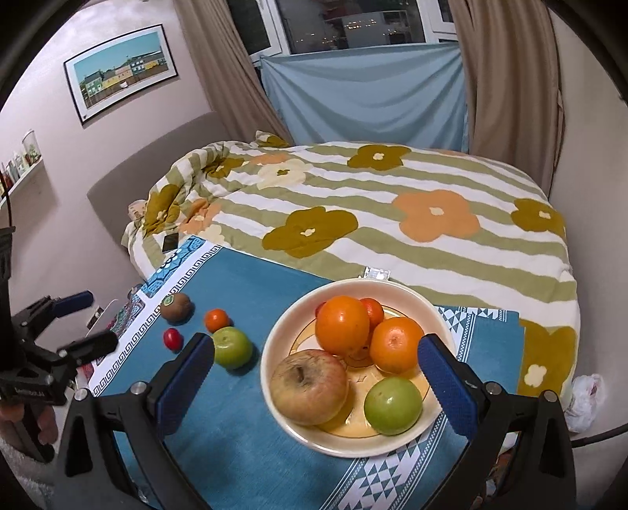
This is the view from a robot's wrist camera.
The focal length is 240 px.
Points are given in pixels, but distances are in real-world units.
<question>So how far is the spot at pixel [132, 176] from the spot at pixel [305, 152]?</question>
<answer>1017 mm</answer>
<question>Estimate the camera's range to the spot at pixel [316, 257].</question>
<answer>630 mm</answer>
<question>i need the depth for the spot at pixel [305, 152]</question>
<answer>1162 mm</answer>
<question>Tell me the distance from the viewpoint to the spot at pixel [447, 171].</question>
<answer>785 mm</answer>
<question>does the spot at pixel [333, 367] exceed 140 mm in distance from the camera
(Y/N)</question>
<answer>Y</answer>
